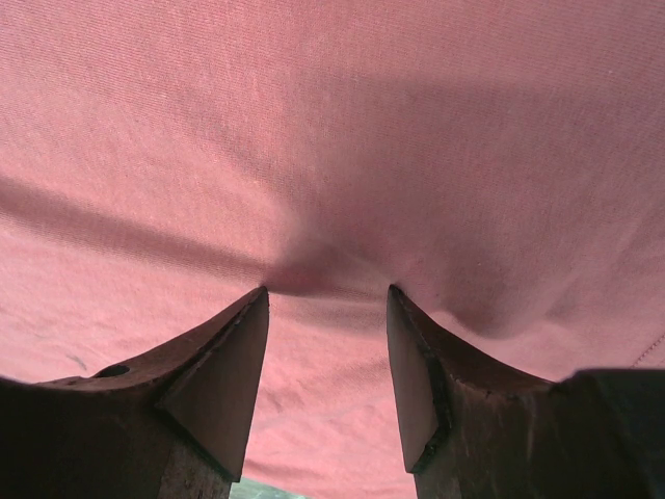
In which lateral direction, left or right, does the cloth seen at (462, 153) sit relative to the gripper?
right
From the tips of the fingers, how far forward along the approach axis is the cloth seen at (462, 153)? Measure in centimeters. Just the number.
0.7
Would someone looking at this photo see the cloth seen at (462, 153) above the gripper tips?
yes
